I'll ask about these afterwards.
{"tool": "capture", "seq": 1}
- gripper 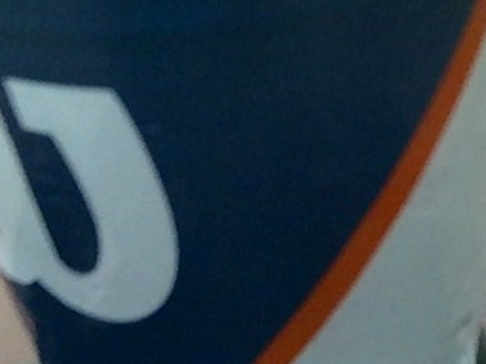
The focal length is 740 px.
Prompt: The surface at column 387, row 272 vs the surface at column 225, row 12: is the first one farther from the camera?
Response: Yes

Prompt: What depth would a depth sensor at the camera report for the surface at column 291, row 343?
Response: The surface at column 291, row 343 sits about 8.7 centimetres away.

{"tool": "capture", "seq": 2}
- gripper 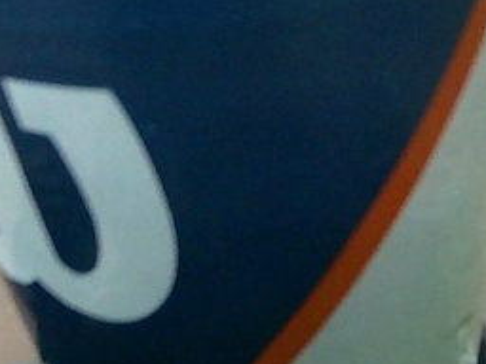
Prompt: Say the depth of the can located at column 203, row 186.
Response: It's 8.1 centimetres away.

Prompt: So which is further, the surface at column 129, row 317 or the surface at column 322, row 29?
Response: The surface at column 129, row 317, it's more distant.

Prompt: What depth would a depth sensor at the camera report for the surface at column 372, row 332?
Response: Approximately 9.5 centimetres.

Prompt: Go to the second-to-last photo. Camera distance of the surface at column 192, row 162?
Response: Somewhere near 7.1 centimetres.

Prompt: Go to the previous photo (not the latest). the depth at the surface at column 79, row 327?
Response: Its depth is about 9.1 centimetres.

